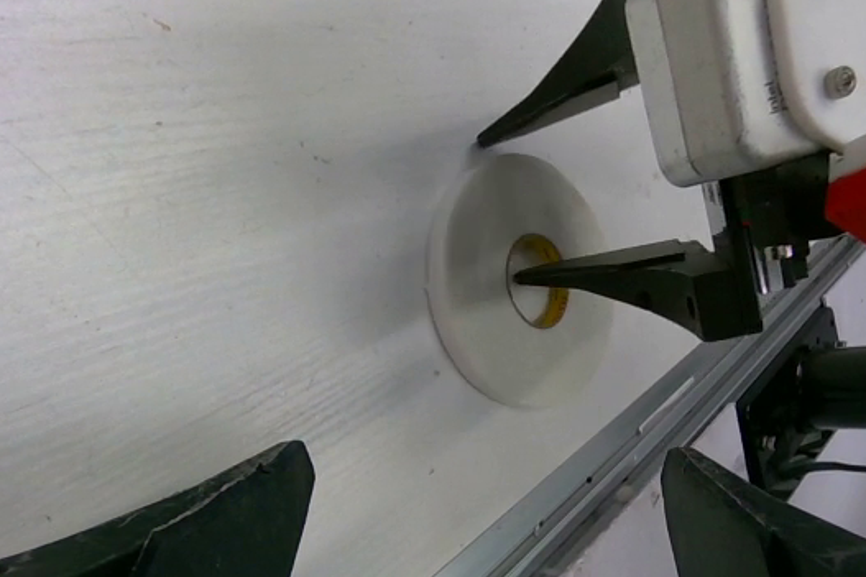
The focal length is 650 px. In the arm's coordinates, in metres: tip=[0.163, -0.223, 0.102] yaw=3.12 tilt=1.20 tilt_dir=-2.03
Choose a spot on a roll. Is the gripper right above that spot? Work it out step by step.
Roll: at (487, 314)
Spot straight below the gripper: (294, 459)
Error right in the image ≈ 0.080 m
Error up in the image ≈ 0.060 m
Image right, in the arm's axes = (cos(yaw), sin(yaw)) = (cos(3.12), sin(3.12)) = (-1.000, 0.022)
Image up, in the arm's axes = (-sin(yaw), cos(yaw)) = (-0.022, -1.000)
Move = error right × image right + error up × image up = 0.080 × (-1.000, 0.022) + 0.060 × (-0.022, -1.000) = (-0.081, -0.058) m
New position = tip + move = (0.163, -0.223) + (-0.081, -0.058) = (0.082, -0.281) m
Distance to move = √((-0.081)² + (-0.058)²) = 0.100 m
Lined up (within 0.02 m)? 0.100 ≥ 0.02, so no
